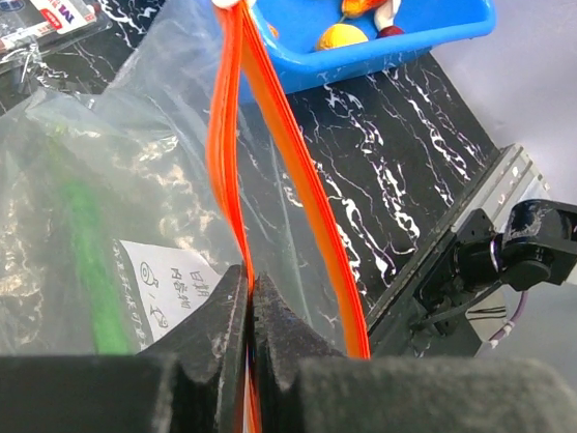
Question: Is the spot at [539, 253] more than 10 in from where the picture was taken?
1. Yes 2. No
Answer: 1

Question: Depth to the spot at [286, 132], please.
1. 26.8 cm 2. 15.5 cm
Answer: 2

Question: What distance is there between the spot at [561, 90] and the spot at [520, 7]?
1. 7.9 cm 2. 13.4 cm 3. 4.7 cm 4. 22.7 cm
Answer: 2

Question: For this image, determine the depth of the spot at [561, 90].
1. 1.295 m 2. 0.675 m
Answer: 2

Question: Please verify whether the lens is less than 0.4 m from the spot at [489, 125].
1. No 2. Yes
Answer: 1

